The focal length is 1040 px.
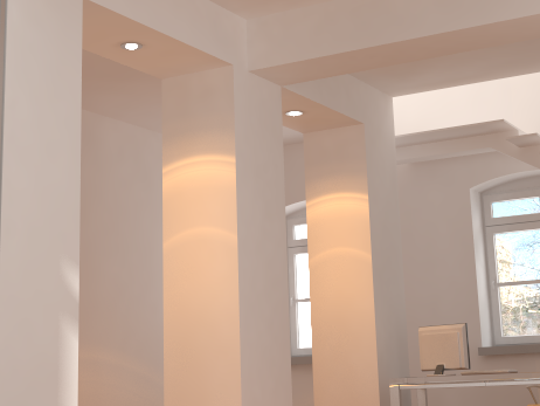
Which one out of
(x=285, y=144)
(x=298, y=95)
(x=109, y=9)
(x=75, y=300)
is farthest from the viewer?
(x=285, y=144)

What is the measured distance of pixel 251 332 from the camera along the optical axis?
7265 millimetres

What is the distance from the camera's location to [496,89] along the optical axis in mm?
10762

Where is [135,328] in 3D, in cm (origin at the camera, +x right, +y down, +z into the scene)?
(-133, 123, 1045)

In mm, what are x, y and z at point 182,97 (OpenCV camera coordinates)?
(-640, -776, 7625)

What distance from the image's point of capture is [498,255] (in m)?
12.7

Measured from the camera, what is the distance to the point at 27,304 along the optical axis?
5.39 metres

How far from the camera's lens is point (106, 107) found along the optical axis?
32.9ft

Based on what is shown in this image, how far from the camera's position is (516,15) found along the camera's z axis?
6.61m

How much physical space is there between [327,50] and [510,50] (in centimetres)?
211

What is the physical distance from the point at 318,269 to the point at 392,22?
3.00 meters

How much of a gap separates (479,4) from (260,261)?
237 cm

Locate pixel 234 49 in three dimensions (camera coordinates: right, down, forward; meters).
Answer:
(-0.26, -1.11, 7.47)

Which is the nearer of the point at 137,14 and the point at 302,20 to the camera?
the point at 137,14

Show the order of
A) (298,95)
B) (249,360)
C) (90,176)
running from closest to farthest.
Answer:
(249,360)
(298,95)
(90,176)

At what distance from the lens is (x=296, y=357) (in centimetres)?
1148

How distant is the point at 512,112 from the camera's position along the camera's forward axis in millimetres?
10643

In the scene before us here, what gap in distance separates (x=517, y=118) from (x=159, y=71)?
14.9ft

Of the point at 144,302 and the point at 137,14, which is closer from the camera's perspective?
the point at 137,14

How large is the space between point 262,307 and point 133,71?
263 centimetres

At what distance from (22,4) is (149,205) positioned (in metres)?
5.40

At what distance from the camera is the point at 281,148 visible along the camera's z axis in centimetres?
793
